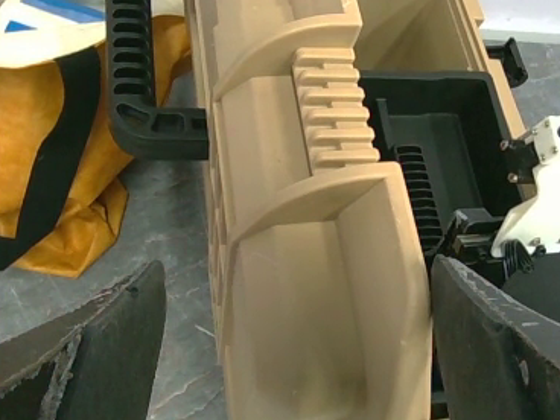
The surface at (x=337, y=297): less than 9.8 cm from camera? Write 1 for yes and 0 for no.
0
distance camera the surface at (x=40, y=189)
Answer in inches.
I'd say 18.6 in.
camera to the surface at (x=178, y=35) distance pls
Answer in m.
The depth is 0.465 m.
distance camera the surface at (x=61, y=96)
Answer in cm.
Close to 43.3 cm.
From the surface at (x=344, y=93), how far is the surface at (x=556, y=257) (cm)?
About 13.5 cm, straight-line.
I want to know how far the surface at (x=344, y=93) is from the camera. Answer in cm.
I'd say 18.4 cm.
